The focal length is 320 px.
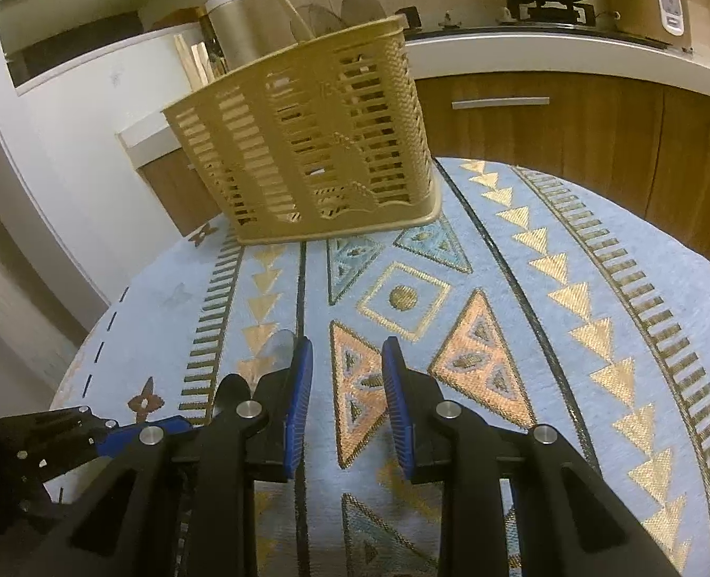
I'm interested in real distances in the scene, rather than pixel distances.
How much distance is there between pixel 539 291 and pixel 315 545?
176 mm

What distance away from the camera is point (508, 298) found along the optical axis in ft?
0.56

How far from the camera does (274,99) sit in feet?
0.57

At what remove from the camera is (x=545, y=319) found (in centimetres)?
15.3

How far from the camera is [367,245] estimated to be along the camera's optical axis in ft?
0.78

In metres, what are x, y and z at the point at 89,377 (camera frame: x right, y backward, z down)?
(-0.258, -0.229, 0.092)

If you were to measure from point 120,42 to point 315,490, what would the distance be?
0.88 m

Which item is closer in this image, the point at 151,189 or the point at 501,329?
the point at 501,329

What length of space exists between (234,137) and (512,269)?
0.21 m

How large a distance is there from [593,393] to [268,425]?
143 millimetres

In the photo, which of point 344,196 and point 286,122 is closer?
point 286,122

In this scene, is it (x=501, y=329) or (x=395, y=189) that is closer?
(x=501, y=329)

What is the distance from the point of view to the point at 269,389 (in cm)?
9.1

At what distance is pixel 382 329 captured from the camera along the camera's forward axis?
183 mm

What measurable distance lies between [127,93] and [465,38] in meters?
0.68

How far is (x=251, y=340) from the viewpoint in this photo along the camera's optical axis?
0.21 meters

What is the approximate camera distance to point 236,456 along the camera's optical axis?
2.46 inches

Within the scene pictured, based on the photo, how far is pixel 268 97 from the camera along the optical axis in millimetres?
171

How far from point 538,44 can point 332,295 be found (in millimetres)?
403

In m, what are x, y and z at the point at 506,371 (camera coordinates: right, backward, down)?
(0.074, -0.143, 0.041)

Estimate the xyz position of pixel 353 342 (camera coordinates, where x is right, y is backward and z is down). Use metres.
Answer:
(-0.001, -0.182, 0.031)

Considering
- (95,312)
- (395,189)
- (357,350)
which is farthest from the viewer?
(95,312)

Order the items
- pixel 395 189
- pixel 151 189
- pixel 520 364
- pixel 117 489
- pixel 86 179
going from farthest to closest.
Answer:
1. pixel 151 189
2. pixel 86 179
3. pixel 395 189
4. pixel 520 364
5. pixel 117 489
